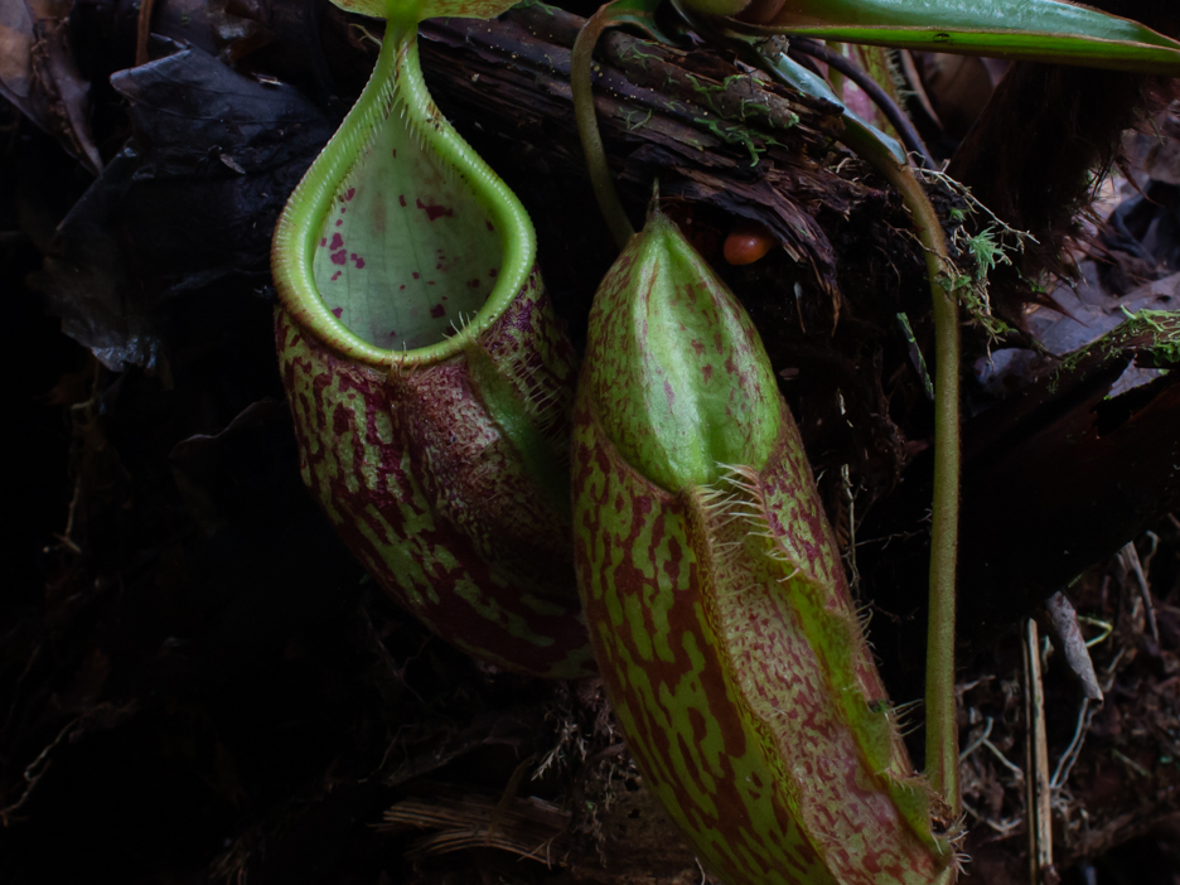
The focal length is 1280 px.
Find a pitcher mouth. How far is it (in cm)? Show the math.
Location: (400, 228)
Endpoints: (400, 23), (400, 366)
Size in pixels = 366 - 23 = 343 px
True size: about 6.0 cm
Depth = focal length * true size / size in pixels = 1280 * 6.0 / 343 = 22.4 cm
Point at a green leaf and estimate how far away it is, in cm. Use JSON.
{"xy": [971, 22], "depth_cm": 18.6}
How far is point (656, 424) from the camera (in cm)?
18.6
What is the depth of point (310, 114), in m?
0.251
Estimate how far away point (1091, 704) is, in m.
0.312
